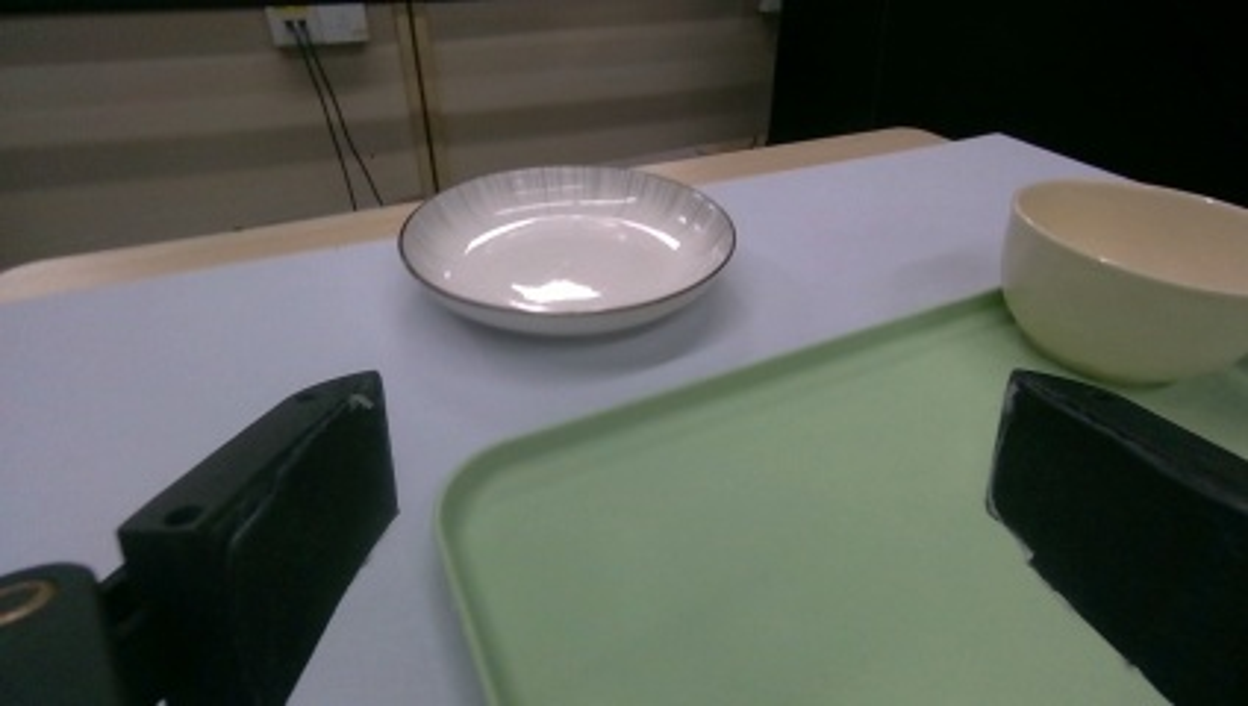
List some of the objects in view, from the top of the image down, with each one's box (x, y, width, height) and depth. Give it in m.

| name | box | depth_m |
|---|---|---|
| white plate | [400, 168, 336, 167] | 0.381 |
| cream bowl | [1001, 179, 247, 206] | 0.255 |
| green tray | [439, 294, 809, 412] | 0.228 |

